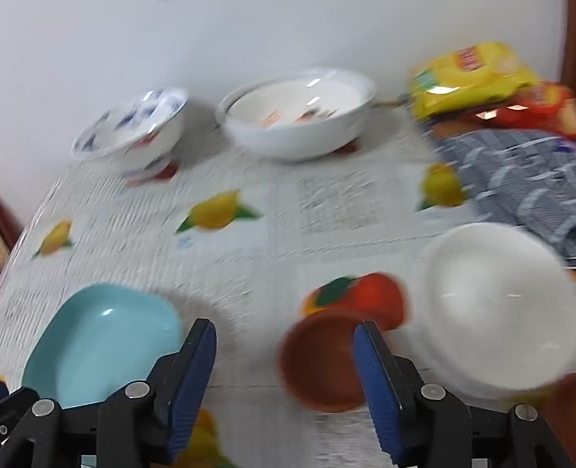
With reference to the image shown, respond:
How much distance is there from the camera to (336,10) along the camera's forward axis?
40.0 centimetres

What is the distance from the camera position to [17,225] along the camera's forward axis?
63.1cm

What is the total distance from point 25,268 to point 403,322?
0.456m

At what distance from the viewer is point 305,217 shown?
0.322 meters

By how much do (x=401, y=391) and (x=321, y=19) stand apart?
490mm

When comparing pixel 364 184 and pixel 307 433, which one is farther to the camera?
pixel 364 184

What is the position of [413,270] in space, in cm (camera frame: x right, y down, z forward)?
(10.4, 3.0, 26.1)

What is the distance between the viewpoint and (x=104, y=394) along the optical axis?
20.7 centimetres

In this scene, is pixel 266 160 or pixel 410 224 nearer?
pixel 410 224

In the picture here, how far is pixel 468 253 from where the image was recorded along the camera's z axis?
0.210 metres

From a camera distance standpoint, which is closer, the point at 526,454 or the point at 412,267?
the point at 526,454

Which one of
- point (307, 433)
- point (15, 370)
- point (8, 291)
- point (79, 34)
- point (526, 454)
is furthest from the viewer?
point (79, 34)

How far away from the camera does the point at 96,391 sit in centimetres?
20.9

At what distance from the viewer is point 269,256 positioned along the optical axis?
0.296 m

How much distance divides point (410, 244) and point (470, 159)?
0.111m

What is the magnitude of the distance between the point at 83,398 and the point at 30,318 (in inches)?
6.04

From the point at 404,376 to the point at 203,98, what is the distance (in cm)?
51.0

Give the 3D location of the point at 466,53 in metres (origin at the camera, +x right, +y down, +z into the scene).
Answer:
(0.247, -0.251, 0.360)

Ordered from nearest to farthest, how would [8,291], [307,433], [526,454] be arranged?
[526,454]
[307,433]
[8,291]

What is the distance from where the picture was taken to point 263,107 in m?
0.450

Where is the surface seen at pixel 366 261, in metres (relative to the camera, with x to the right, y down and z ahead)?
(0.066, 0.023, 0.274)

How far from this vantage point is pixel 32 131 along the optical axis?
1.583ft

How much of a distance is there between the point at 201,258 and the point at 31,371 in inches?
7.60
